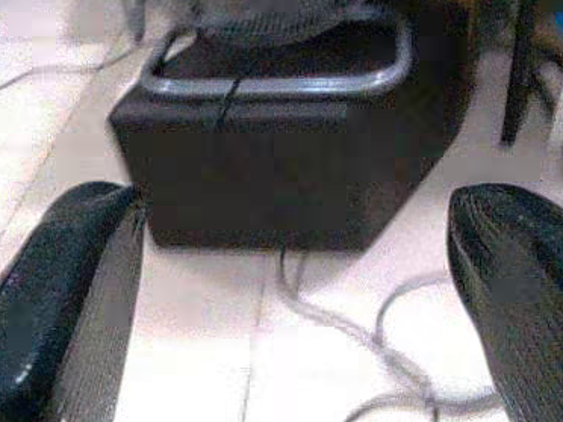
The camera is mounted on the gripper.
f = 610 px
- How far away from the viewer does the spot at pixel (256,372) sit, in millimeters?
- 922 millimeters
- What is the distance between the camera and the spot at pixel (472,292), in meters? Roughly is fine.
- 0.10 meters
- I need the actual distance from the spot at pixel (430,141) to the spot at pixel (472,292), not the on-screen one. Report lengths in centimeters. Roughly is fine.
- 101 centimeters
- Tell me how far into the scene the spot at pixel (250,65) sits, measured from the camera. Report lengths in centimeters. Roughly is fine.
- 90 centimeters
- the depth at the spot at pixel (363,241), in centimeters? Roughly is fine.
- 102 centimeters
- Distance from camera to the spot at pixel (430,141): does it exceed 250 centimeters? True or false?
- false
